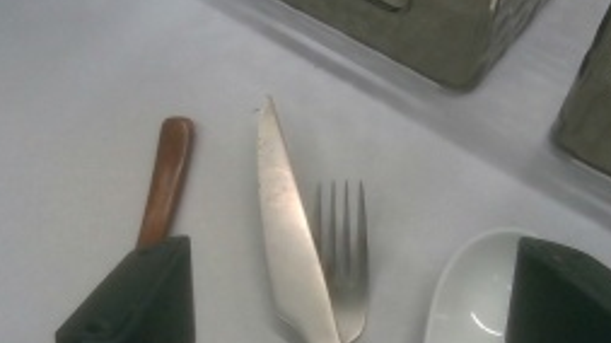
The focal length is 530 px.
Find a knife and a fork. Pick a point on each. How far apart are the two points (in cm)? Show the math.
Knife: at (295, 276), depth ~ 19.9 cm
Fork: at (341, 242), depth ~ 21.8 cm
Difference across the image ~ 2.2 cm
Depth difference = 21.8 - 19.9 = 1.9 cm
Distance = sqrt(difference across the image**2 + depth difference**2) = sqrt(2.2**2 + 1.9**2) = 2.9 cm
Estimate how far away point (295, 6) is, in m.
0.27
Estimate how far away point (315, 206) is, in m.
0.23
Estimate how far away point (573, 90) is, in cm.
20.0
